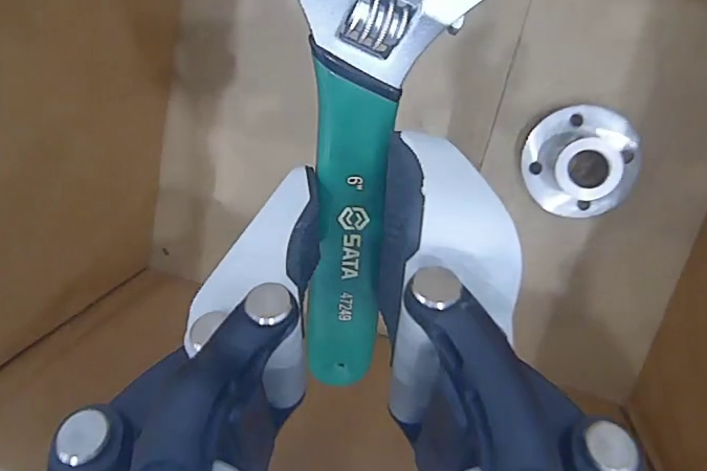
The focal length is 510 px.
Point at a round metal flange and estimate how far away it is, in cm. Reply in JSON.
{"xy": [584, 154], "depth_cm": 23.2}
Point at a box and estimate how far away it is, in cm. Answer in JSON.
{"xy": [13, 85], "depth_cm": 17.4}
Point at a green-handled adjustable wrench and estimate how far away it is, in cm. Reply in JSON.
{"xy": [375, 0], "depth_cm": 10.7}
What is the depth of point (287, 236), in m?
0.10
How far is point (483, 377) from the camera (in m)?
0.07
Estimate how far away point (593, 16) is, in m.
0.23
